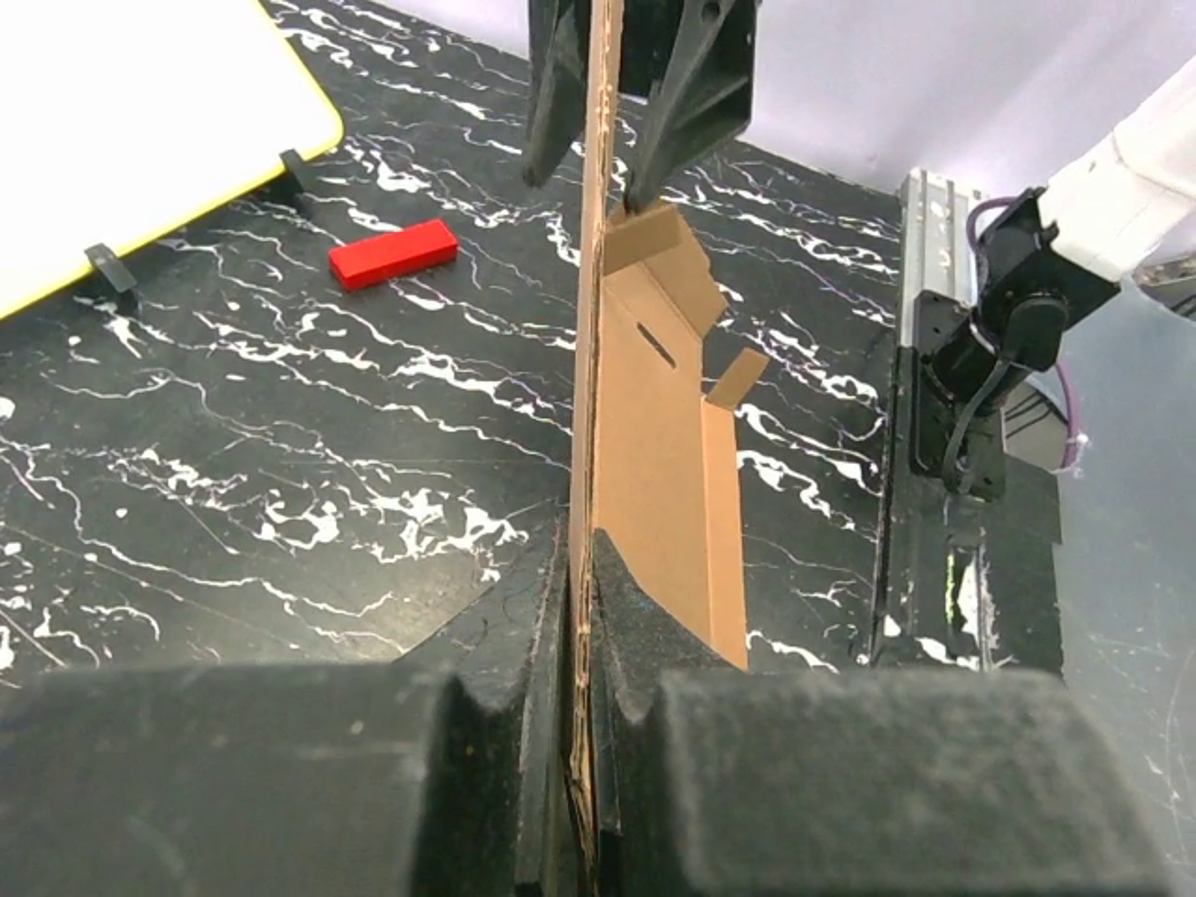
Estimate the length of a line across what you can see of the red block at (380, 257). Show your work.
Real size ≈ 8.8 cm
Edge pixels: (332, 272), (452, 237)
Apparent size = √((452 - 332)² + (272 - 237)²) = 125 px
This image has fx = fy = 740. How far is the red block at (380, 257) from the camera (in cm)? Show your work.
Depth = focal length · real size / apparent size = 740 · 8.8 / 125 = 52.1 cm
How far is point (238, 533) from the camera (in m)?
0.386
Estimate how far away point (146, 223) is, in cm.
45.0
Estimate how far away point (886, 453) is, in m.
0.522
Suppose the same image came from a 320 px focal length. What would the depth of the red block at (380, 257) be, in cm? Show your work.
Depth = focal length · real size / apparent size = 320 · 8.8 / 125 = 22.5 cm
